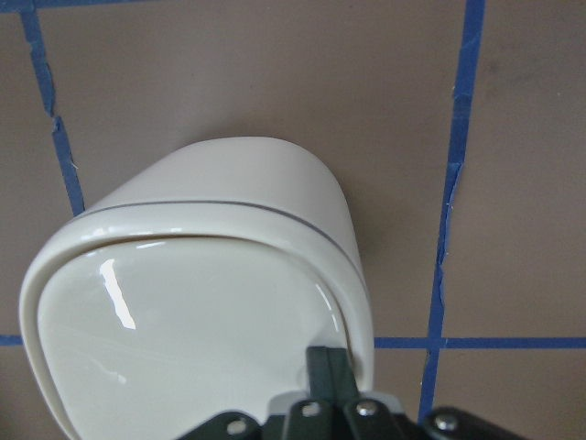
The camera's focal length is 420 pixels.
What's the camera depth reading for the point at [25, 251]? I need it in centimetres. Approximately 29.7 centimetres.
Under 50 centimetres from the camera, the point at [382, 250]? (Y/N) Y.
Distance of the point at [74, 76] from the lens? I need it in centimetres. Approximately 24.6 centimetres.
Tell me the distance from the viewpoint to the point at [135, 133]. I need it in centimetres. Approximately 25.8 centimetres.
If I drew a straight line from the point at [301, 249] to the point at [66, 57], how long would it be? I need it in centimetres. Approximately 20.1 centimetres.
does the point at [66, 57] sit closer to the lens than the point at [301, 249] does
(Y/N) N.
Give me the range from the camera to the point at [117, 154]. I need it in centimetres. Approximately 26.4 centimetres.
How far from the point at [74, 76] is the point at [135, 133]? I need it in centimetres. Approximately 4.5 centimetres.
